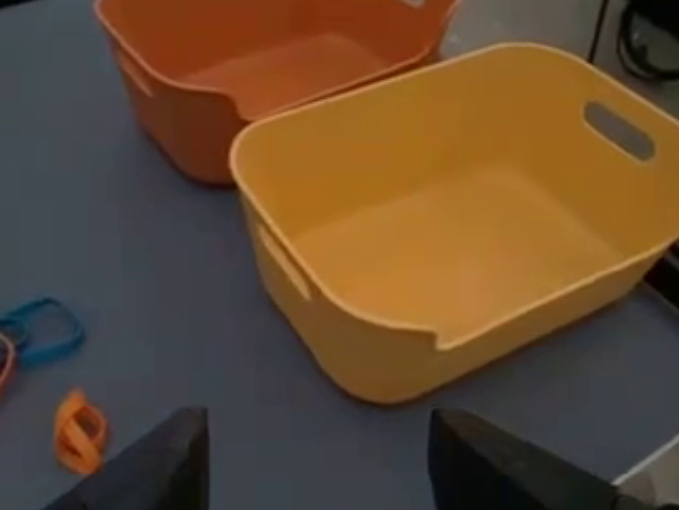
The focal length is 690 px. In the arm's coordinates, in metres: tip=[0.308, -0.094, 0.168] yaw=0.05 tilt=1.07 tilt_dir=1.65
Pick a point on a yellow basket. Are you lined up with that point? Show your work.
Yellow basket: at (479, 208)
Going straight down, the gripper lands: below the picture
Gap right in the picture: about 0.107 m
Gap up in the picture: about 0.255 m
Picture right, in the arm's axes = (cos(yaw), sin(yaw)) = (cos(0.05), sin(0.05)) = (0.999, 0.050)
Picture up, in the arm's axes = (-sin(yaw), cos(yaw)) = (-0.050, 0.999)
Move = gap right * picture right + gap up * picture up = 0.107 * (0.999, 0.050) + 0.255 * (-0.050, 0.999) = (0.094, 0.260) m
Goal = tip + move = (0.308, -0.094) + (0.094, 0.260) = (0.402, 0.166) m
Length of the move = sqrt(0.094^2 + 0.260^2) = 0.276 m
Lined up (within 0.02 m)? 0.276 >= 0.02, so no
